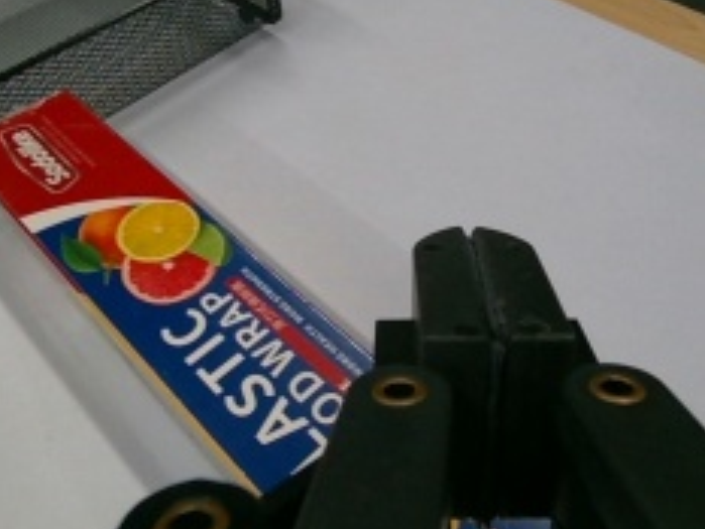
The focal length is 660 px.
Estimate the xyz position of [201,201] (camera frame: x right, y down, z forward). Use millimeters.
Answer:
(-73, -31, 327)

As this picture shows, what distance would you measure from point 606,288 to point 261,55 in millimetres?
244

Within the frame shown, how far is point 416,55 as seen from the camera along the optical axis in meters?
0.38

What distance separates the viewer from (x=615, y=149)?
321 mm

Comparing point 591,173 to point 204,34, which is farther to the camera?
point 204,34

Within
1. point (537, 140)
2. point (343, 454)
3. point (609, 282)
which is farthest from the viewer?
point (537, 140)

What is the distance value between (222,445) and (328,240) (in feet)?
0.43

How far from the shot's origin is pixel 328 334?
21.1cm

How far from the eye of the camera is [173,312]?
22.3 cm

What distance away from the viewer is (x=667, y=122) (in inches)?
12.94

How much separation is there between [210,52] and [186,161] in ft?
0.26

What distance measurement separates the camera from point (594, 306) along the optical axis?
0.882 feet

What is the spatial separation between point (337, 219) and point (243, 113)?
0.314ft

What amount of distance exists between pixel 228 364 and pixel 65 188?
0.359 feet

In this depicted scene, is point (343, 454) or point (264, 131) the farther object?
point (264, 131)

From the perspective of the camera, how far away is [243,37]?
0.41 metres

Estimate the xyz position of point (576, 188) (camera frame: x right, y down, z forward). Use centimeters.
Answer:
(10.9, -3.7, 30.9)

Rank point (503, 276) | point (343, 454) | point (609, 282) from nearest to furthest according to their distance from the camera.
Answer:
point (343, 454) < point (503, 276) < point (609, 282)

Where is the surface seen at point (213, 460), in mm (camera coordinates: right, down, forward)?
(-50, 72, 249)

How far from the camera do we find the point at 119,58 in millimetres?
338

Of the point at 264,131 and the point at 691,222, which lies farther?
the point at 264,131

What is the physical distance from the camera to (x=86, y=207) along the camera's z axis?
257 mm

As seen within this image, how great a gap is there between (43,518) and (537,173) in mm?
250
